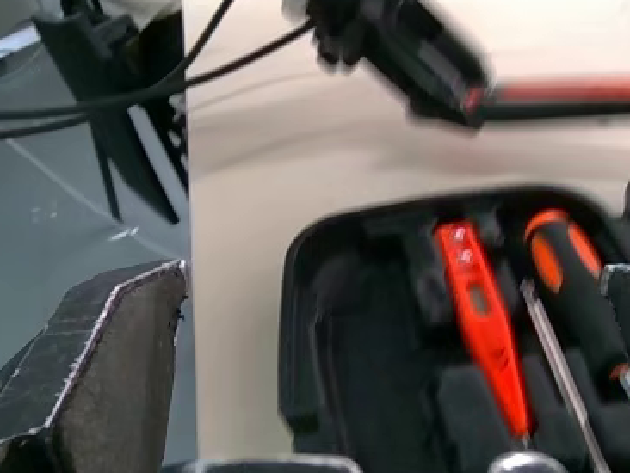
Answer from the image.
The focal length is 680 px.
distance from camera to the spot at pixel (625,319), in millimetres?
That's 96 mm.

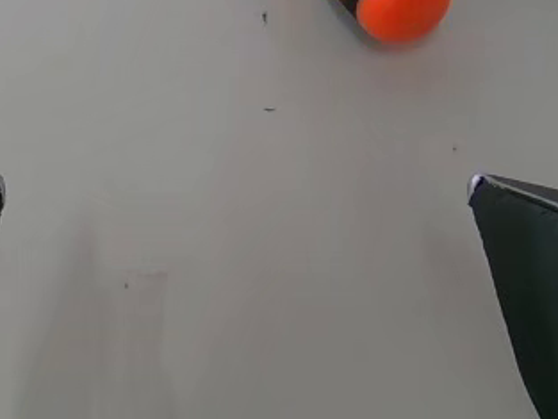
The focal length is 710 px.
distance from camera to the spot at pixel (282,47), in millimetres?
That's 171 mm.

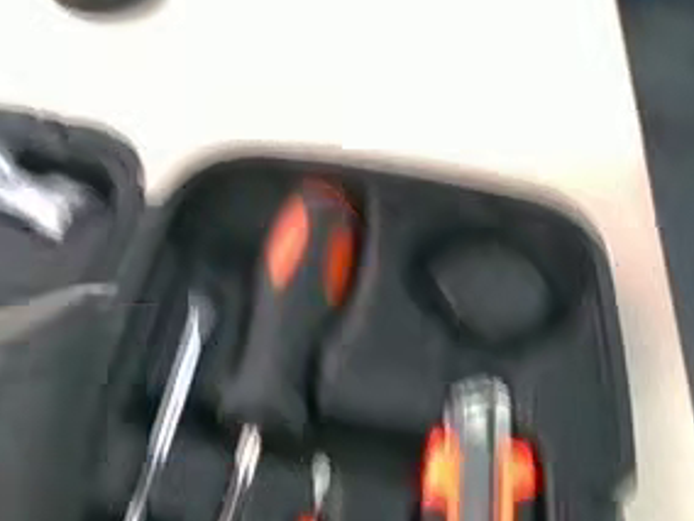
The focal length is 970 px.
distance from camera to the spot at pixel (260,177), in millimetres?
That's 319 mm.

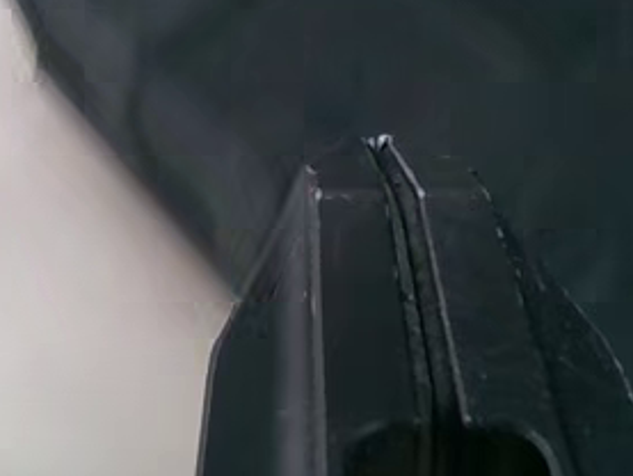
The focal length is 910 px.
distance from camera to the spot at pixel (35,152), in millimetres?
That's 245 mm.

